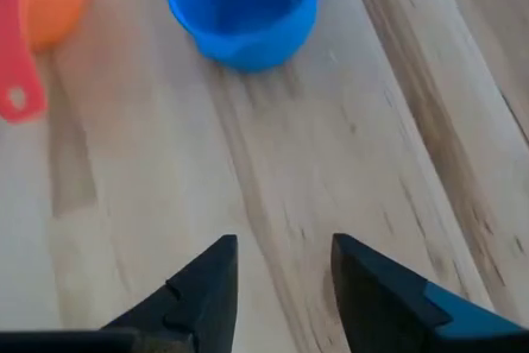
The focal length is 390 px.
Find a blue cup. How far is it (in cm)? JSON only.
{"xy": [243, 10], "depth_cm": 22.8}
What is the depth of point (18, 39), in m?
0.20
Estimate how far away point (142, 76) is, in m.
0.24
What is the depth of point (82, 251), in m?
0.22
